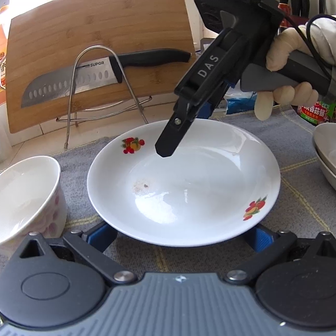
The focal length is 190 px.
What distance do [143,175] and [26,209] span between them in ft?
0.467

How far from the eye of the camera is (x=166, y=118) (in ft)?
1.109

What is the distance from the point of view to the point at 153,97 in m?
0.396

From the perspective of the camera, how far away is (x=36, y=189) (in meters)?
0.170

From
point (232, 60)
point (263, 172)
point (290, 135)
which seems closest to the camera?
point (232, 60)

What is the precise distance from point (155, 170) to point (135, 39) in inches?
9.06

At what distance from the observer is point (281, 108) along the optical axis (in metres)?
0.322

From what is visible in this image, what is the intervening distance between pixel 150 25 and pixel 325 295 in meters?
0.374

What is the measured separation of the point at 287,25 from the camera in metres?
0.249

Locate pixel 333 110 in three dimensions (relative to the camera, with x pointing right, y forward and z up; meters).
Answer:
(0.312, 0.252, 0.115)

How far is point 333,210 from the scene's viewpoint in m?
0.138

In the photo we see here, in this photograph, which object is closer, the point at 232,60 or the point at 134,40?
the point at 232,60

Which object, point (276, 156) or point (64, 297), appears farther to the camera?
point (276, 156)

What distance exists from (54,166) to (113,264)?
127mm

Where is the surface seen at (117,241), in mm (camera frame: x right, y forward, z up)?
(-43, 147, -60)

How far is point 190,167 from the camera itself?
0.642ft

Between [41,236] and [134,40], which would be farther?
[134,40]

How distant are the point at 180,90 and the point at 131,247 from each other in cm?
12.3

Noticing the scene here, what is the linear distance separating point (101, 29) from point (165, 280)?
1.155 ft

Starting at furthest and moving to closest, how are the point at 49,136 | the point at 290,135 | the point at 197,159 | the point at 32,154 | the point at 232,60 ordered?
the point at 49,136 > the point at 32,154 > the point at 290,135 > the point at 197,159 > the point at 232,60

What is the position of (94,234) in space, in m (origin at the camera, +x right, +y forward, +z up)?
(-0.044, 0.102, -0.038)

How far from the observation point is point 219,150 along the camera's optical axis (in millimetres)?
204

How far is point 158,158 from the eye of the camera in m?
0.212
